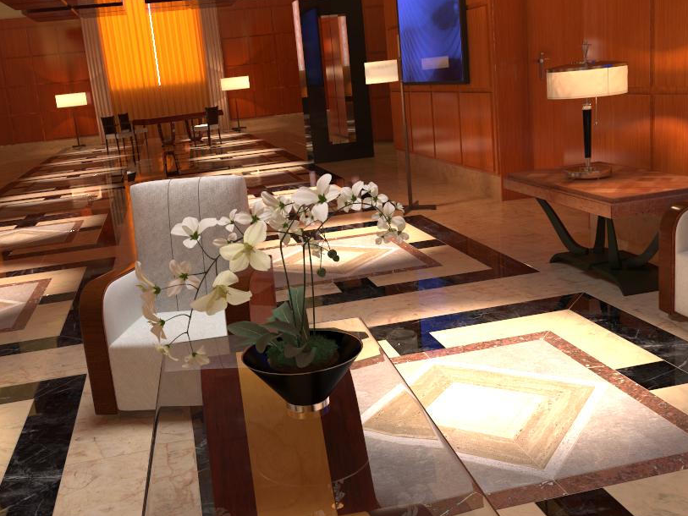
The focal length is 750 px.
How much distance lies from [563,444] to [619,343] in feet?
3.44

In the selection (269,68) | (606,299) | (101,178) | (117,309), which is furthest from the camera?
(269,68)

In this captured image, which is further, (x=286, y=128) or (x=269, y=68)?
(x=269, y=68)

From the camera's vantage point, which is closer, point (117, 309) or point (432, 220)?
point (117, 309)

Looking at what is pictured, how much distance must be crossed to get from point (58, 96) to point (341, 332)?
2031 cm

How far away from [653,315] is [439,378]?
132cm

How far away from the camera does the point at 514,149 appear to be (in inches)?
285

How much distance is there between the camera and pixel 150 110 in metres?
21.9

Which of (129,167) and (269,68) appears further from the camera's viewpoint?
(269,68)

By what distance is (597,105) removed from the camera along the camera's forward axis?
5.44 m

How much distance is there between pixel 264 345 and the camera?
6.09 ft

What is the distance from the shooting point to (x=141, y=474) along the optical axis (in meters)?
2.78

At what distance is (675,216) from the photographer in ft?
12.1

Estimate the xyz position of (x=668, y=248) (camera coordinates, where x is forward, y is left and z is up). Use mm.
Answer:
(3733, -1583, 49)

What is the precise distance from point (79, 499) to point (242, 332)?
1082mm

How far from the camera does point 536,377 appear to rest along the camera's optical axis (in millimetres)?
3324

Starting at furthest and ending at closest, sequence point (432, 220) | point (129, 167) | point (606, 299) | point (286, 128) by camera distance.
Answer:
point (286, 128), point (129, 167), point (432, 220), point (606, 299)

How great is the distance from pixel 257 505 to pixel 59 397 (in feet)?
7.40

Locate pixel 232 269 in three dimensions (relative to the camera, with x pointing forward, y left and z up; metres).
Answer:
(1.91, 0.29, -0.03)

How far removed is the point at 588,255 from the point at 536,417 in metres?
2.05

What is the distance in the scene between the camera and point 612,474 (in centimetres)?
253

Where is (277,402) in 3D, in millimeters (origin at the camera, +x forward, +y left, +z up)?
(2123, 187, -407)

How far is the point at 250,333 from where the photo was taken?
2.07 m
